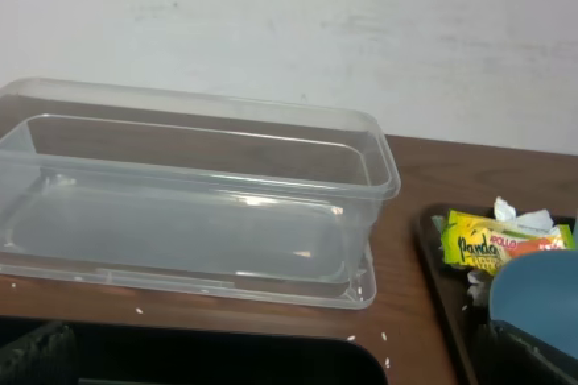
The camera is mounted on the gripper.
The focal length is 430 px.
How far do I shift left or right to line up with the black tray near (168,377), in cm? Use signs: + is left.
6.3
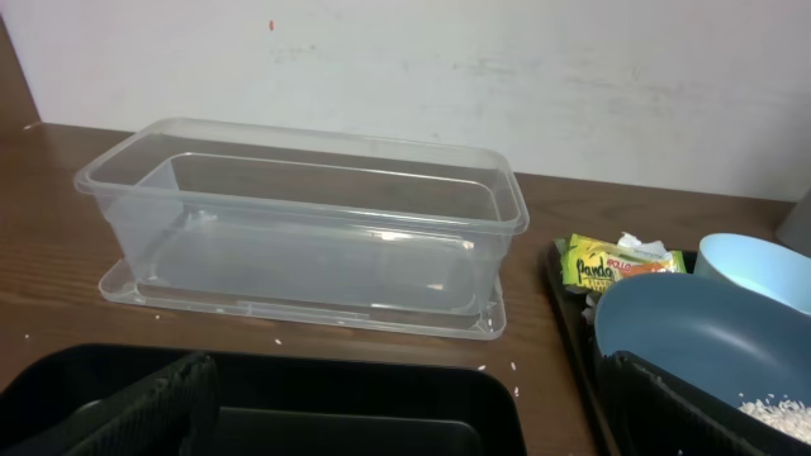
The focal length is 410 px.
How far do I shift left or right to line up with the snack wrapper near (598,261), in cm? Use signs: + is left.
-16.3
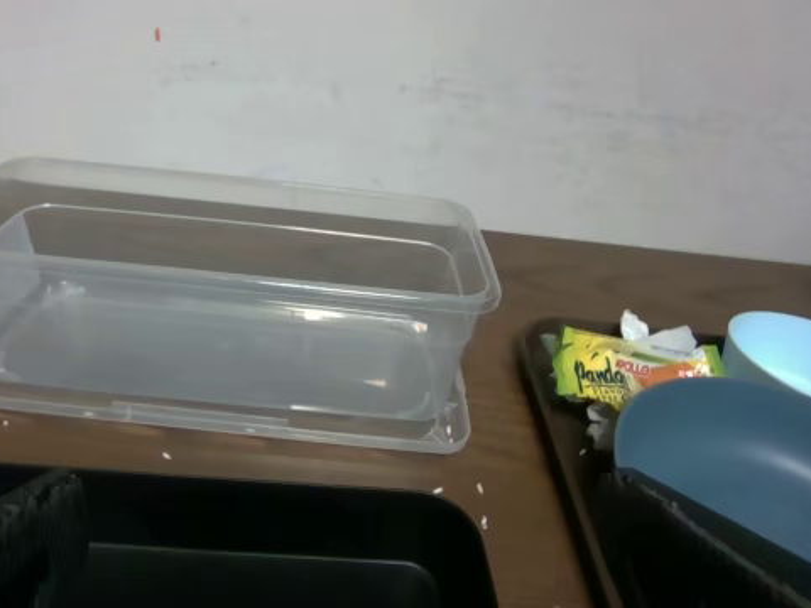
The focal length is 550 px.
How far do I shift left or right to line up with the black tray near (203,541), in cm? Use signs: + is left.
6.3
